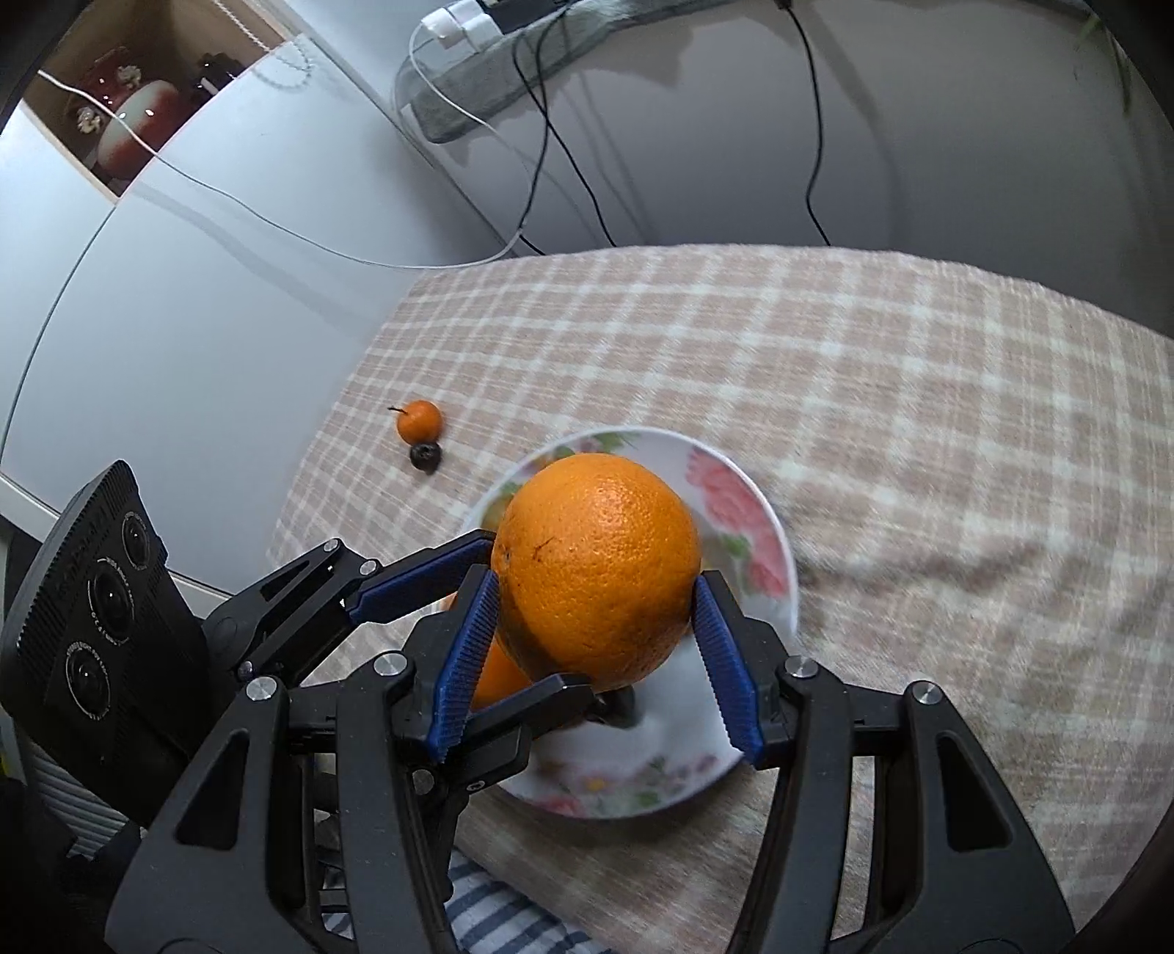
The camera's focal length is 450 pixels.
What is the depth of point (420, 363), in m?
0.414
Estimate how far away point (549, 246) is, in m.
0.603
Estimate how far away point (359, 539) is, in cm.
33.9
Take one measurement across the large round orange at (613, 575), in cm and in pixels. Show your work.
Actual span ≈ 5.4 cm
Edge pixels: (493, 550), (691, 592)
Span in the image = sqrt((691 - 493)^2 + (592 - 550)^2) = 202 px
